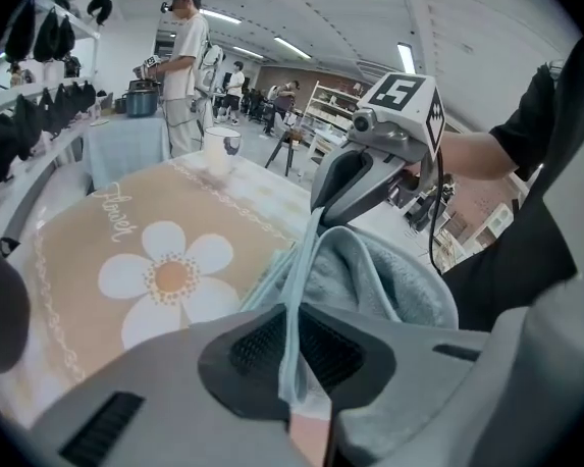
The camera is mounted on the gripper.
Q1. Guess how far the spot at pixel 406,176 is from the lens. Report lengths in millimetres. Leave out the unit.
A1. 153

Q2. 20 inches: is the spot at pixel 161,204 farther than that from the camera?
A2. no

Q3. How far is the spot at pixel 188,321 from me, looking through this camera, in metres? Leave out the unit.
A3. 0.128

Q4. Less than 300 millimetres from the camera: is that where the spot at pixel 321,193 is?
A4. yes

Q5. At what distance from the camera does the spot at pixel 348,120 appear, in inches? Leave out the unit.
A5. 132.8

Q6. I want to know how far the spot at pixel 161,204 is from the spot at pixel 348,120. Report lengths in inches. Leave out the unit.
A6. 182.5

